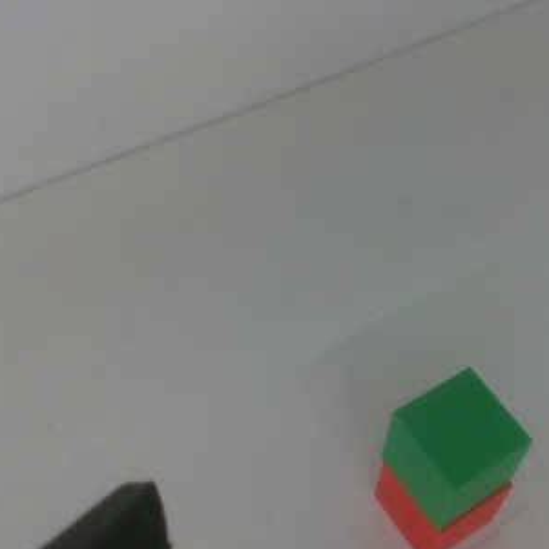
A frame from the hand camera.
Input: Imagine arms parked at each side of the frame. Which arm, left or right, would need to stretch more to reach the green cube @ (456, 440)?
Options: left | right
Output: left
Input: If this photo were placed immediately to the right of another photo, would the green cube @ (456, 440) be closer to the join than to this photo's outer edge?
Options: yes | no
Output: no
